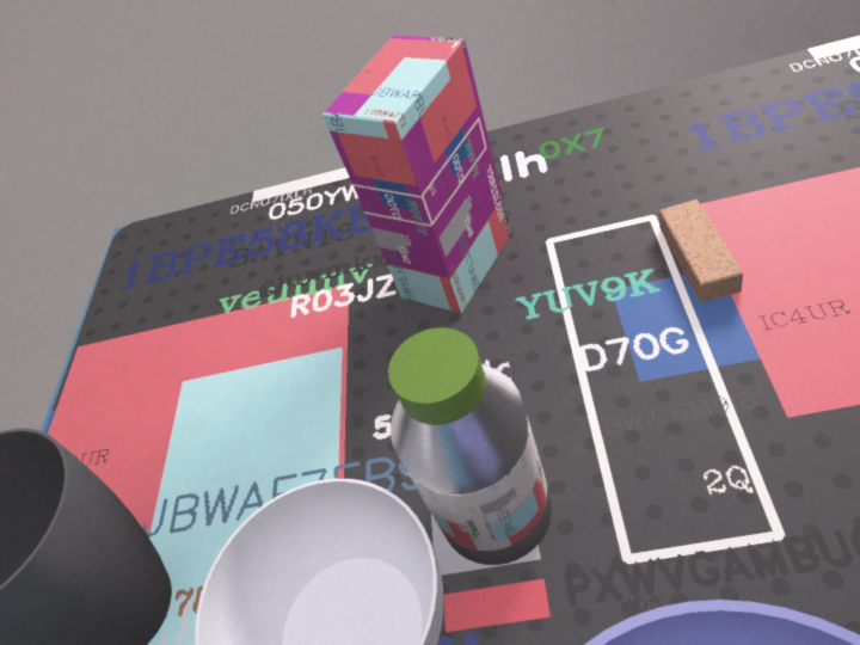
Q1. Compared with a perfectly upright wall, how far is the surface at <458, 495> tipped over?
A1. about 1°

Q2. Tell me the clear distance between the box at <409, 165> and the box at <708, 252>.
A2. about 82 millimetres

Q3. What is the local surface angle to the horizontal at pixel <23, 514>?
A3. about 83°

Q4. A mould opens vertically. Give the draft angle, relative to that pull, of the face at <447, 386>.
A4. about 90°

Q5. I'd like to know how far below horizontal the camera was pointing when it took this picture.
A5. about 47°

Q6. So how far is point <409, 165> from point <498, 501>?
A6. about 148 millimetres

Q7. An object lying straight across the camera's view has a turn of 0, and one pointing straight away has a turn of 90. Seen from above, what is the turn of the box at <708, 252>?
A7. about 82°

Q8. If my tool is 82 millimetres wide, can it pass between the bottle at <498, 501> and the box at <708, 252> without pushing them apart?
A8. yes

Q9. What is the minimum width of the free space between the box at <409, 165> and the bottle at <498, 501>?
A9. about 91 millimetres

